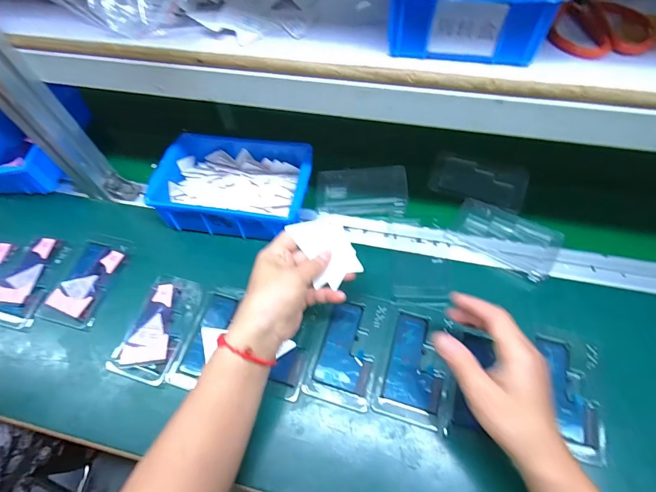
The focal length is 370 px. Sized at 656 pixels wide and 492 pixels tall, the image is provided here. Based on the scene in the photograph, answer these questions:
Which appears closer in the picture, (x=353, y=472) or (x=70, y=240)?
(x=353, y=472)

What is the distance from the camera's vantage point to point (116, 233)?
0.529 m

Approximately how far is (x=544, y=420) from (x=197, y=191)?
46.7cm

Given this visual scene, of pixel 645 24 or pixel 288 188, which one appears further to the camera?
pixel 288 188

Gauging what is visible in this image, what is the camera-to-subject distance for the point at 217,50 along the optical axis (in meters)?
0.356

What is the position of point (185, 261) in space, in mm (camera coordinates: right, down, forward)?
(-204, 22, 535)

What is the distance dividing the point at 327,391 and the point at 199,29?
1.275ft

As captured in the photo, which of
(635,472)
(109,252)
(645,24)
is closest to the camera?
(645,24)

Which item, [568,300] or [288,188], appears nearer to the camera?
[568,300]

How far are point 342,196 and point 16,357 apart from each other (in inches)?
18.11

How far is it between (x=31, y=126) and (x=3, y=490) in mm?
581

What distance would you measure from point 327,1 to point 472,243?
1.073 ft

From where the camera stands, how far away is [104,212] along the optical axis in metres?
0.555

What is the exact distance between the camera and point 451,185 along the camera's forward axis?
537mm

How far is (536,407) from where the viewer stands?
0.285m

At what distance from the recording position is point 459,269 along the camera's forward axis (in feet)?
1.539

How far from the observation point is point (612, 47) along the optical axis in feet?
1.033

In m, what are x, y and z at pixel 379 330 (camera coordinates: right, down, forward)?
(0.060, 0.098, 0.432)

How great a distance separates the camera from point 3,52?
38.9cm

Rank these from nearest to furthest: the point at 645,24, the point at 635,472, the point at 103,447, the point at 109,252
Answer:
1. the point at 645,24
2. the point at 635,472
3. the point at 103,447
4. the point at 109,252

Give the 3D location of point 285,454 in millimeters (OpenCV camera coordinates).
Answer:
(-44, 216, 386)

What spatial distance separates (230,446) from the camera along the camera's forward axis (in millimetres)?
330

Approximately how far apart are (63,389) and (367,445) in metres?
0.350
